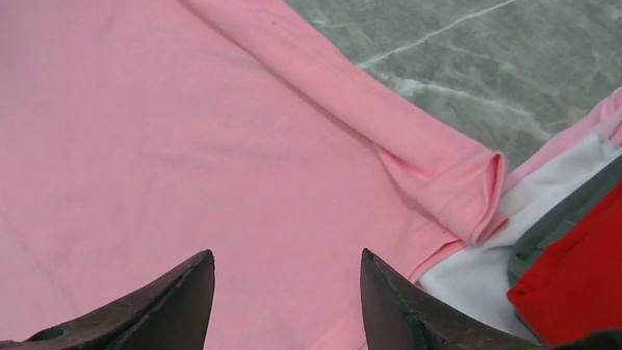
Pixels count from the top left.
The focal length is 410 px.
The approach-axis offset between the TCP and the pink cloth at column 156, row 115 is 15 centimetres.
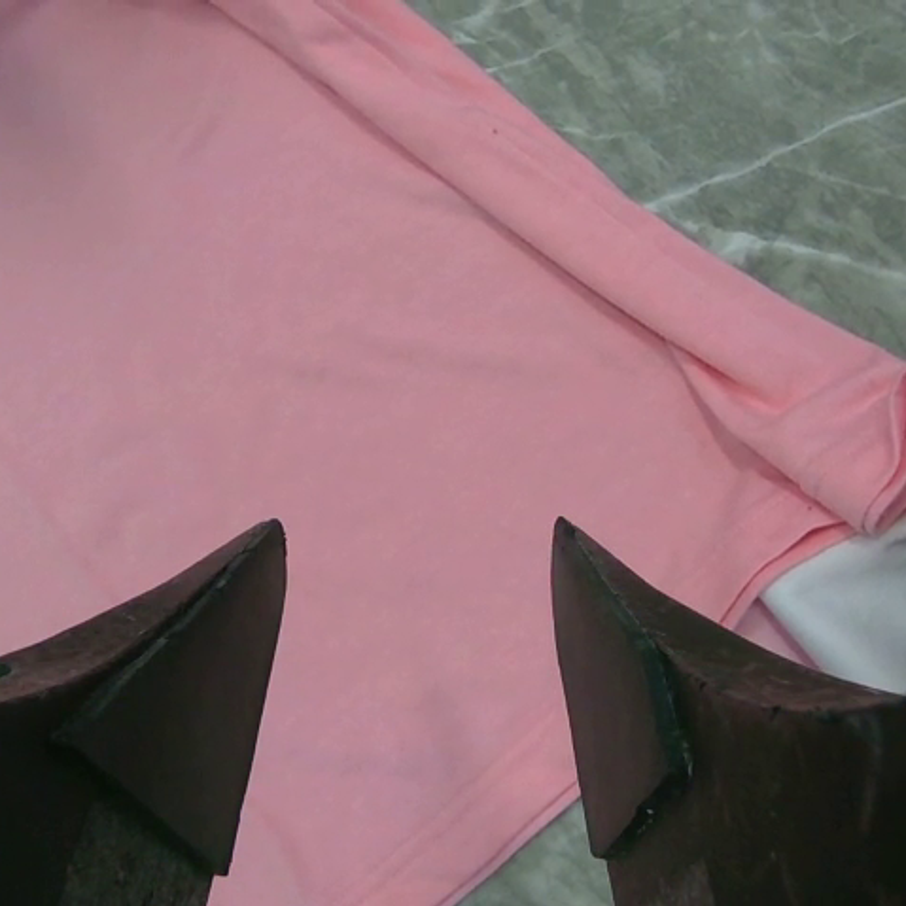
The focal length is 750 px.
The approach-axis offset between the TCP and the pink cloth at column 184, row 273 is 17 centimetres.
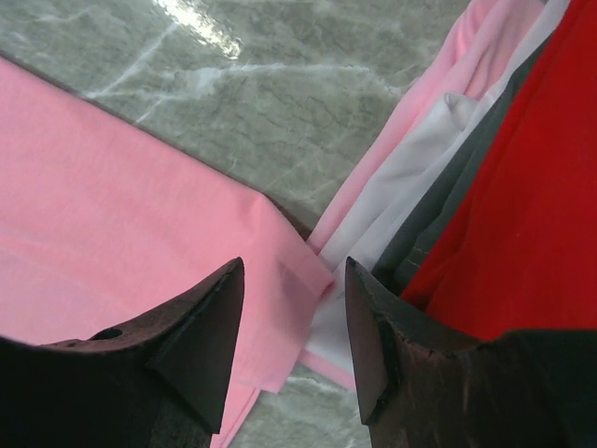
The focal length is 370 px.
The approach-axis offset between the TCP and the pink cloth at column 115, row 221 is 5 centimetres.
